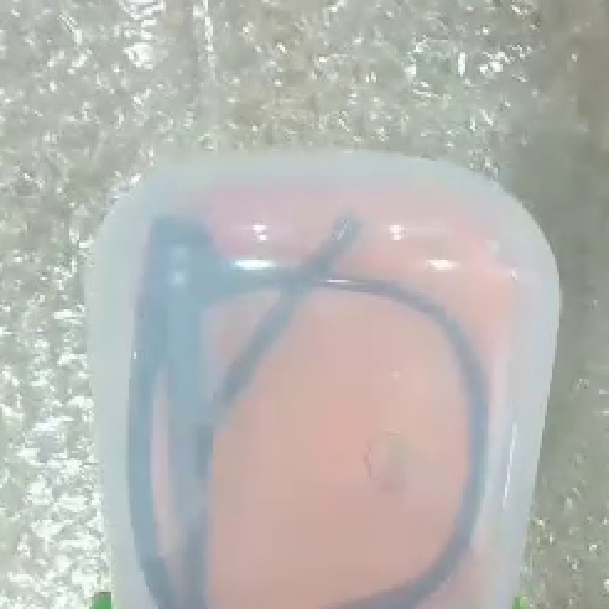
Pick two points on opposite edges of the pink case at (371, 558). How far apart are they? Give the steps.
Physical size: about 5.4 cm
Opposite edges: (115, 558), (521, 558)
Size in pixels = 521 - 115 = 406 px
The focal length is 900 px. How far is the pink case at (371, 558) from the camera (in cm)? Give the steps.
Distance from the camera = focal length * physical size / size in pixels = 900 * 5.4 / 406 = 12.0 cm
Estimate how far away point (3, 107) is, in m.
0.157
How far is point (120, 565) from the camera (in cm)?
11.5
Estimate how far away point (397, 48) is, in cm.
16.2
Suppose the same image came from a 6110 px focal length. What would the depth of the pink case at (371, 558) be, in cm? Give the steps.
Distance from the camera = focal length * physical size / size in pixels = 6110 * 5.4 / 406 = 81.3 cm
